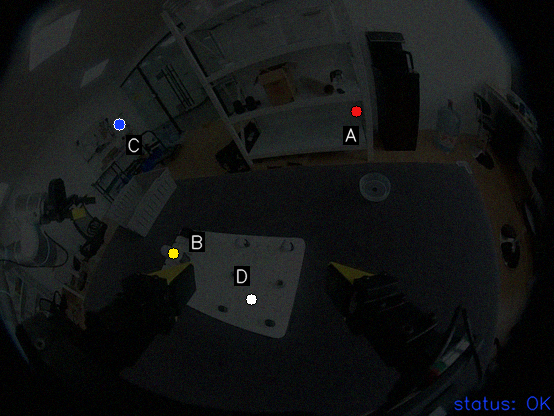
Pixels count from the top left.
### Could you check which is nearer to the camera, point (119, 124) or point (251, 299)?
point (251, 299)

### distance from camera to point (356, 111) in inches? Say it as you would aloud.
fifty-nine inches

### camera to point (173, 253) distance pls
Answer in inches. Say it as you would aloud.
twelve inches

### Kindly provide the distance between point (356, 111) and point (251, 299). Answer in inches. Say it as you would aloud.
seventy-three inches

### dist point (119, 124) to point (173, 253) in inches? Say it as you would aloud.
one hundred eighty-six inches

